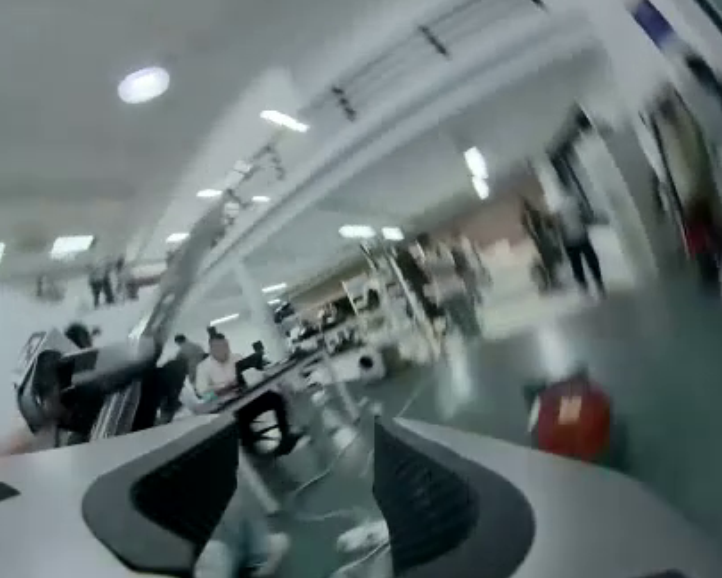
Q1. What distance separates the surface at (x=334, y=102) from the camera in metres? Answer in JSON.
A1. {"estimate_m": 3.15}

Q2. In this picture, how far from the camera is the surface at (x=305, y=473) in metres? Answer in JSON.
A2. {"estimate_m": 1.58}

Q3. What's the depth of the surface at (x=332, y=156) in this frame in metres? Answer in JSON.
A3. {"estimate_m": 2.91}

